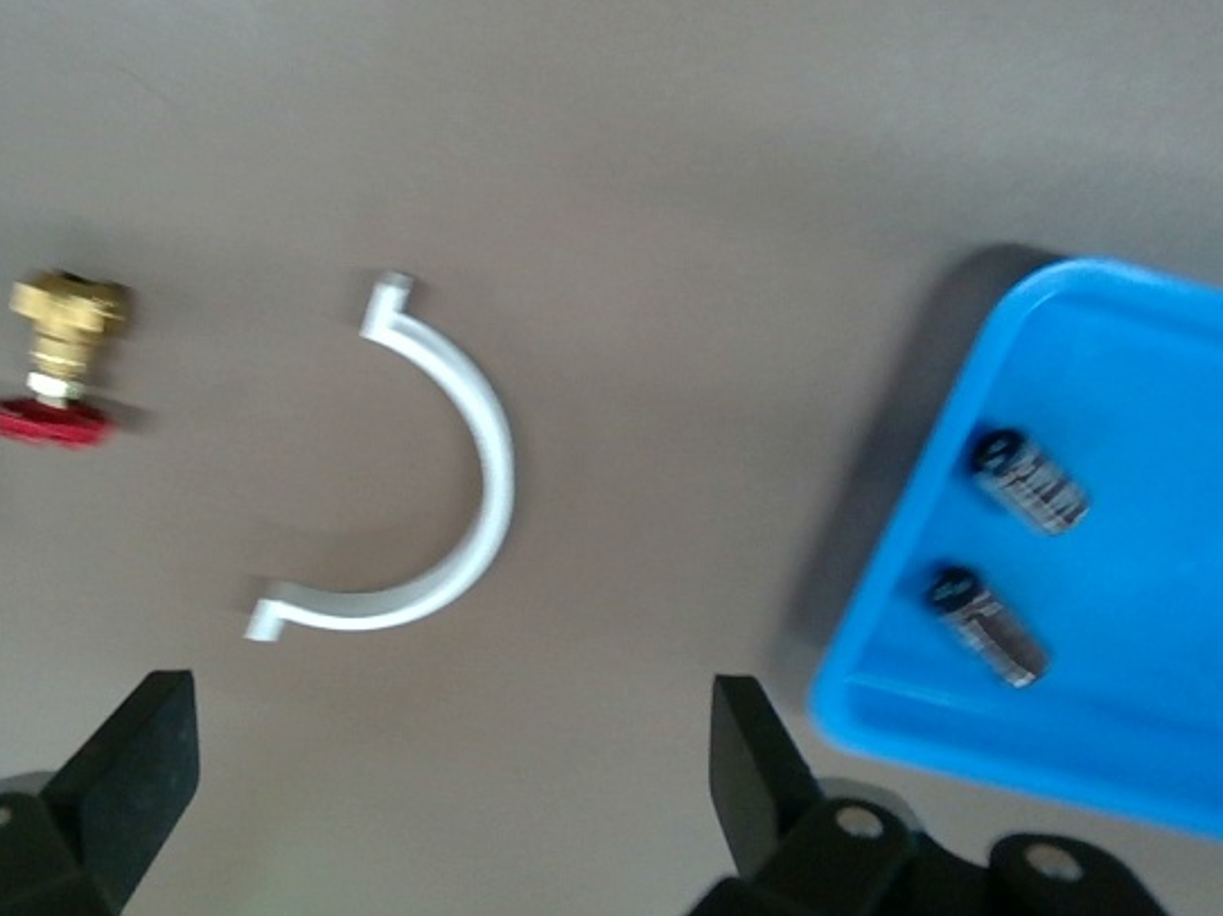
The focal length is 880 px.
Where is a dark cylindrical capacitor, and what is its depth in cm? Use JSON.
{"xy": [1014, 470], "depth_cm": 38.6}
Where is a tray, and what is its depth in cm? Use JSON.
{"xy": [1095, 357], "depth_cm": 39.8}
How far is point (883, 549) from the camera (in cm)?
40.2
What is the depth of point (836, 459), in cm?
42.0
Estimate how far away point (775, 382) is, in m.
0.407
